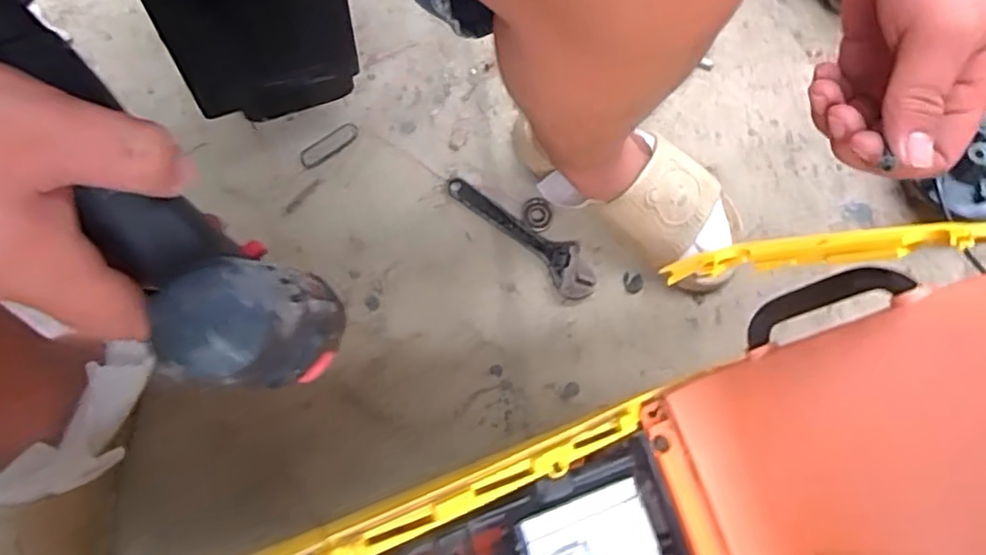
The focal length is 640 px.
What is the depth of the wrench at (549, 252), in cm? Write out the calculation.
Edges: (457, 177), (587, 297)
Physical size across the line of sight ≈ 19.4 cm
Size in the image = √((587 - 457)² + (297 - 177)²) = 177 px
Distance = focal length · physical size / size in the image = 640 · 19.4 / 177 = 70.1 cm
